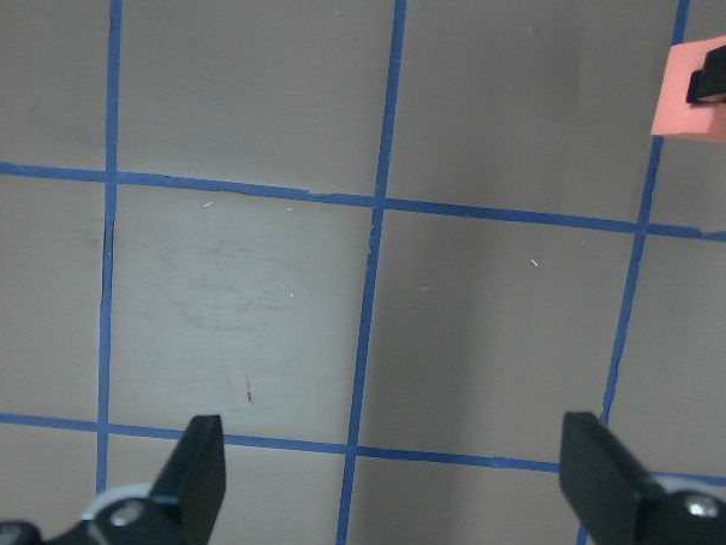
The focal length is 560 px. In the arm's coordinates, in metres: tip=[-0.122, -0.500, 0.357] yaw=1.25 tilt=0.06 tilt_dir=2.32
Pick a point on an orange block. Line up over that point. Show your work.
Orange block: pixel (679, 119)
Where the gripper would land: (361, 270)
Error right in the picture ≈ 0.221 m
Error up in the picture ≈ 0.113 m
Picture right, in the arm's axes = (cos(yaw), sin(yaw)) = (cos(1.25), sin(1.25)) = (0.315, 0.949)
Picture up, in the arm's axes = (-sin(yaw), cos(yaw)) = (-0.949, 0.315)
Move = error right × picture right + error up × picture up = 0.221 × (0.315, 0.949) + 0.113 × (-0.949, 0.315) = (-0.038, 0.245) m
Goal = tip + move = (-0.122, -0.500) + (-0.038, 0.245) = (-0.160, -0.255) m
Distance to move = √((-0.038)² + 0.245²) = 0.248 m
Already lined up (within 0.02 m)? 0.248 ≥ 0.02, so no
